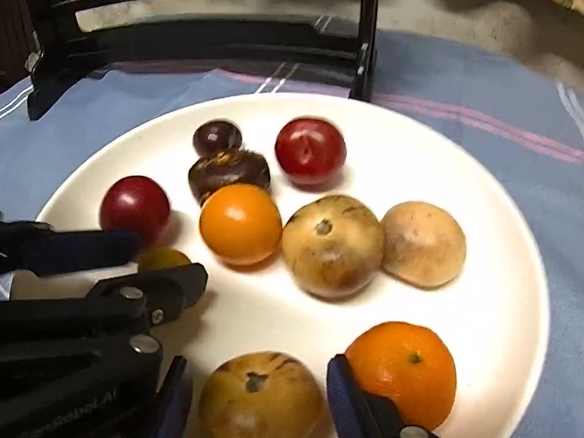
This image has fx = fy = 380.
For someone standing across from the camera and looking straight back at it, is the large orange at 403,363 to the left or right of the smaller orange at 239,217?
Left.

From this camera angle, which side of the smaller orange at 239,217 should you avoid searching to find the large orange at 403,363: left or right?
Left.

If this photo were mirrored side-to-side, on which side of centre would the white dish at 491,316 be: left or right?
Left.

